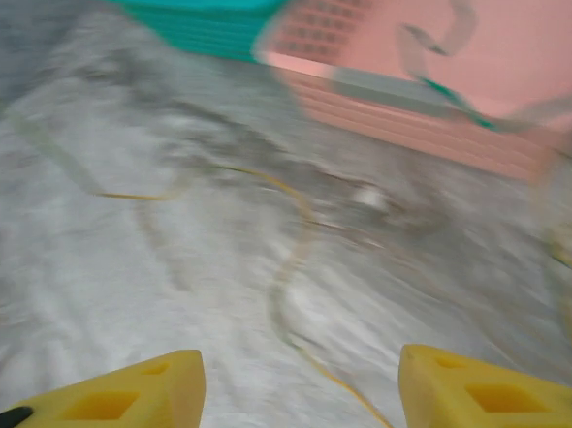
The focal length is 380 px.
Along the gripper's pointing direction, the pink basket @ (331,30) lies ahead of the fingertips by 29.6 centimeters.
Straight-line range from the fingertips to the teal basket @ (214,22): 31.1 centimeters.
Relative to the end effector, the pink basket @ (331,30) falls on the right.
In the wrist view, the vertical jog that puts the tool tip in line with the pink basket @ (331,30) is 8.3 centimeters up.
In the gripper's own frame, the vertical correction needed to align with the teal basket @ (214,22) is 8.9 centimeters up.
